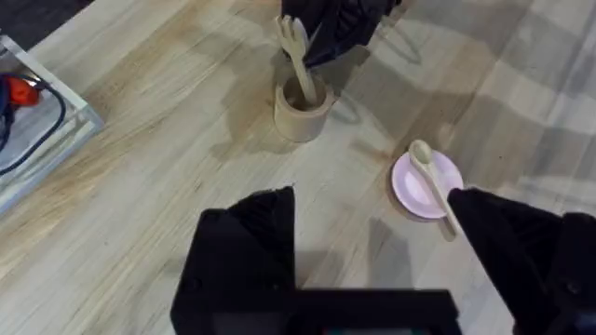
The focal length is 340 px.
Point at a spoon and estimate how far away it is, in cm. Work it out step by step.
Location: (421, 152)
Endpoints: (416, 141), (452, 240)
Span in the image = sqrt((452 - 416)**2 + (240 - 141)**2) = 105 px
True span ~ 11.4 cm
Depth = focal length * true span / span in the image = 340 * 11.4 / 105 = 36.9 cm
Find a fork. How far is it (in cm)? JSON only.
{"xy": [292, 36], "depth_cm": 26.5}
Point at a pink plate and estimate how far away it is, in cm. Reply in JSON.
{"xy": [411, 187], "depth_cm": 37.3}
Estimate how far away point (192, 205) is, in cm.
34.9
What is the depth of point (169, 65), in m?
0.401
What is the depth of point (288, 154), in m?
0.377
